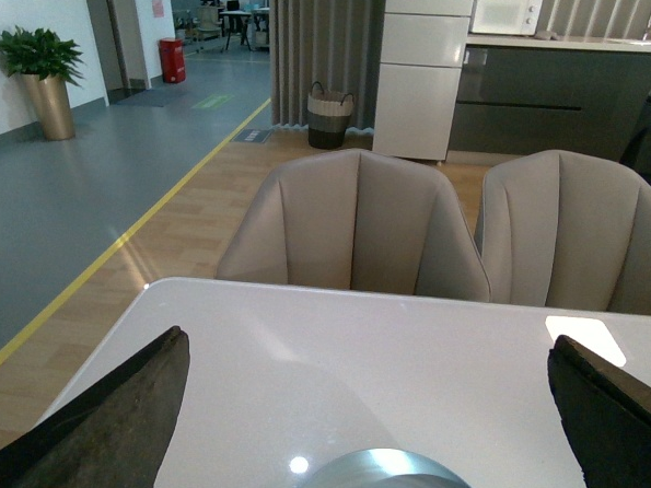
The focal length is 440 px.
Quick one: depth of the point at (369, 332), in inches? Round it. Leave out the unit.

26

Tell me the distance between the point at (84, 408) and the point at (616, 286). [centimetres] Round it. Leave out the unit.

102

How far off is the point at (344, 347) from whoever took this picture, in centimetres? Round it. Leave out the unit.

63

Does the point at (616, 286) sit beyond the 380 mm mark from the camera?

yes

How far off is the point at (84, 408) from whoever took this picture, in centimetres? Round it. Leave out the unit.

7

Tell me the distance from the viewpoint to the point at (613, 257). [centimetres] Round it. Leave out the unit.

85

